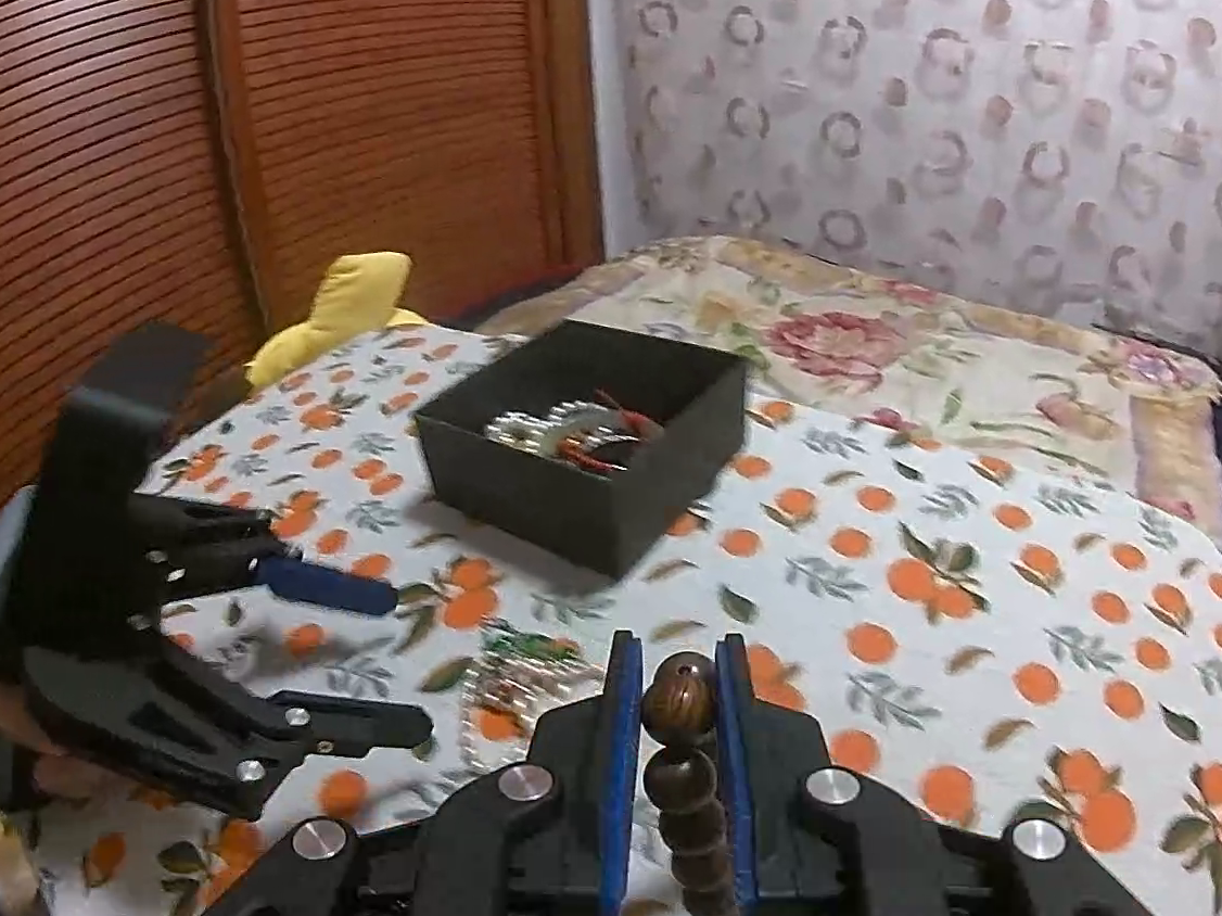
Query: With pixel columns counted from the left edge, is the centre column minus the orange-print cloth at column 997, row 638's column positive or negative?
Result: Negative
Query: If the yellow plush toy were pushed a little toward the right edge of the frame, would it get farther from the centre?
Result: No
